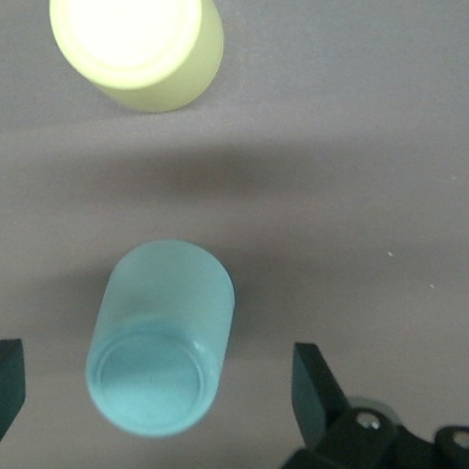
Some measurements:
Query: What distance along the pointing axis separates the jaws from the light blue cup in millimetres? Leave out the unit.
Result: 29
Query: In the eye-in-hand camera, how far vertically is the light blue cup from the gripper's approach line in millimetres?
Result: up: 3
